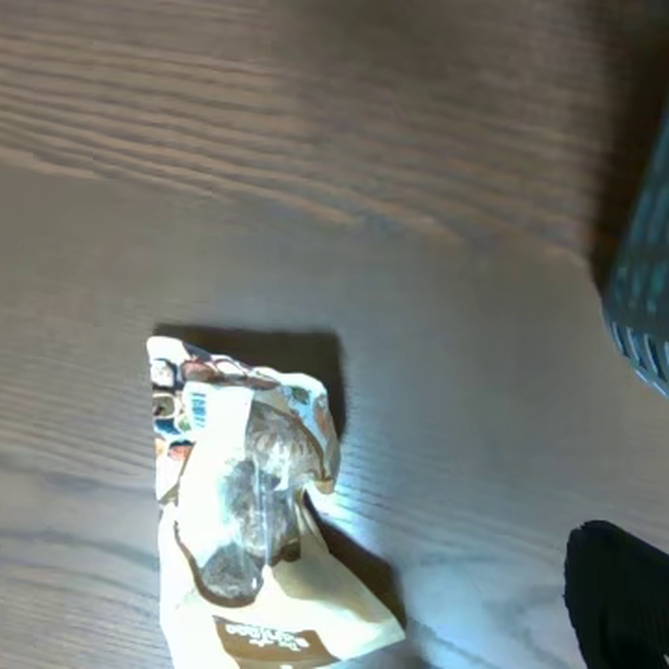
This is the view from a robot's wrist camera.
(1) Tell me how far into the scene the crumpled brown-and-white snack pouch at column 242, row 493 sits, measured from the camera.
(A) 0.35 metres
(B) 0.75 metres
Solution: A
(2) What left-right shift would put the TCP in line with the crumpled brown-and-white snack pouch at column 242, row 493? Roughly is fine.
Solution: Left by 0.02 metres
